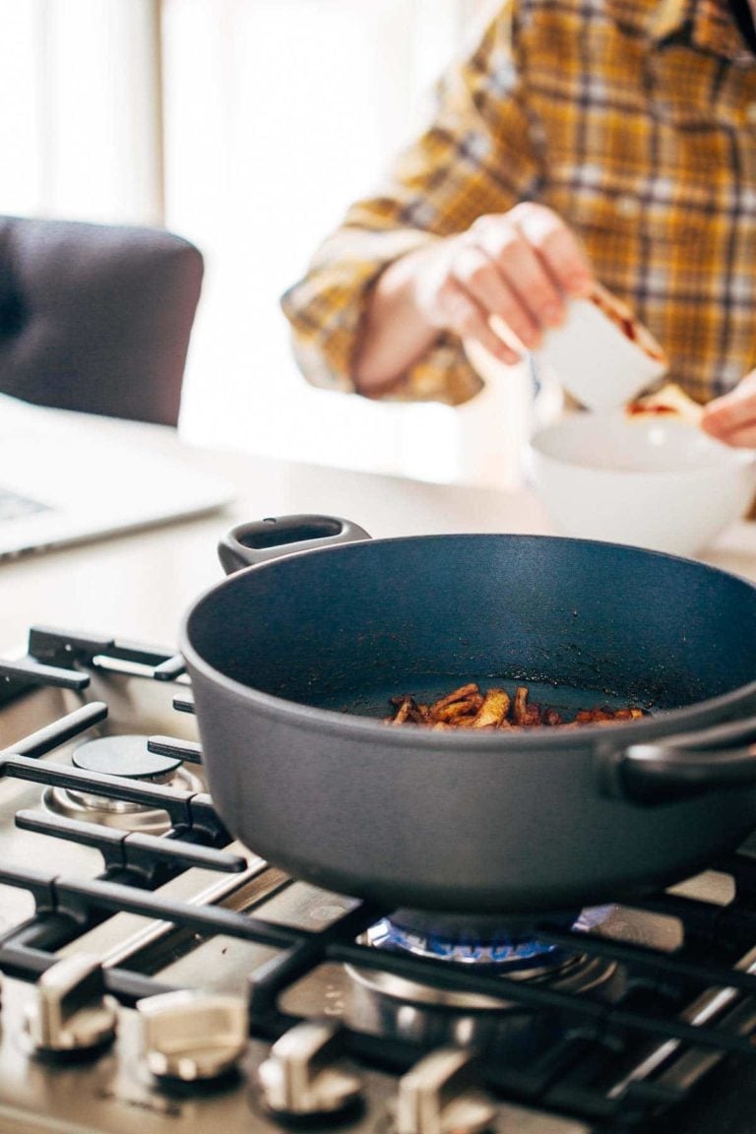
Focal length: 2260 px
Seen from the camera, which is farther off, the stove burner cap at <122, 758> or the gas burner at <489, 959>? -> stove burner cap
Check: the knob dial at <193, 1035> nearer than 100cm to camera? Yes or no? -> Yes
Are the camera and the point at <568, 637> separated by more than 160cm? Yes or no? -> No
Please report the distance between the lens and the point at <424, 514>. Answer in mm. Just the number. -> 1505
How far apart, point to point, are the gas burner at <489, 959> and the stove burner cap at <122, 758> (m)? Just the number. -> 0.233
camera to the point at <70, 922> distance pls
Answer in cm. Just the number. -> 87.7
